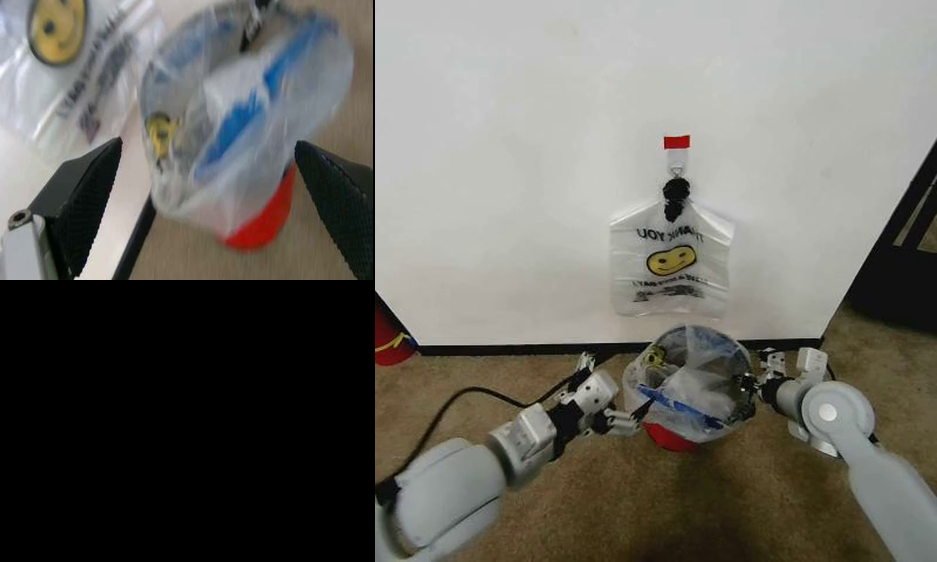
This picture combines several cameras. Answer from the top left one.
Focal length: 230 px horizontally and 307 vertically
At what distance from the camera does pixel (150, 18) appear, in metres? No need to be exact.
Close to 0.48 metres.
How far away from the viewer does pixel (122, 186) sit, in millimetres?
Approximately 561 millimetres.
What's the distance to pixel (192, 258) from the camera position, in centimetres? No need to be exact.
About 56 centimetres.
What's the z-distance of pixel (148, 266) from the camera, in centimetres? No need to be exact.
Roughly 60 centimetres from the viewpoint.
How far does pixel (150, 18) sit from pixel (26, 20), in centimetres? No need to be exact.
Just about 22 centimetres.
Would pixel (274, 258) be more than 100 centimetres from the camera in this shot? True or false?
False
